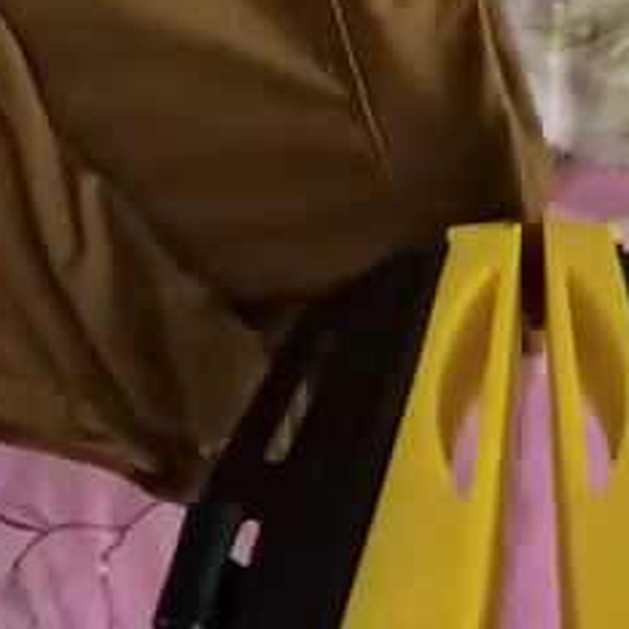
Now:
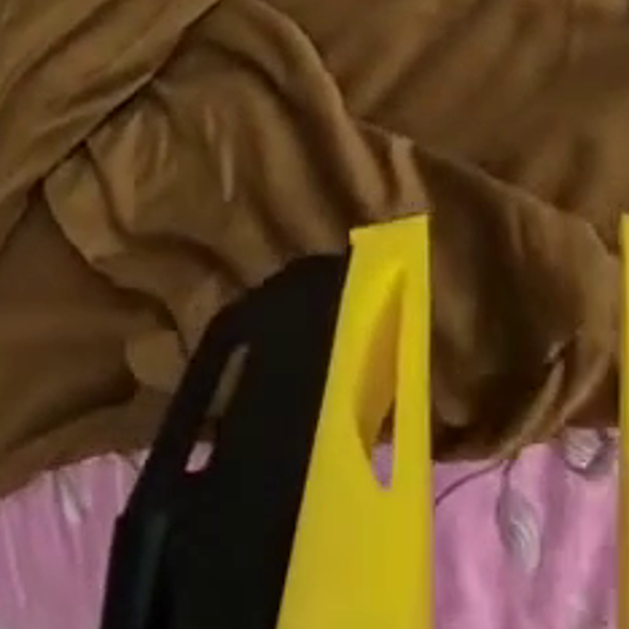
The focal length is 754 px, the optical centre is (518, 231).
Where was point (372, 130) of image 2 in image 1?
[71, 161]
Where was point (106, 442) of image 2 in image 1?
out of view
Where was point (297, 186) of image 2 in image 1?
[3, 209]
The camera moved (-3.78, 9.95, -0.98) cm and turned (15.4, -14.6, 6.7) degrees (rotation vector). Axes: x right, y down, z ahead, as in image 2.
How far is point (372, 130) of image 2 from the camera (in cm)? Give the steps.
In image 1: (71, 161)
Lens distortion: too large to triangulate
Depth ≈ 28.9 cm
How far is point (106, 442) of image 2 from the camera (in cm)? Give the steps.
In image 1: out of view, so can't triangulate
Depth ≈ 33.2 cm
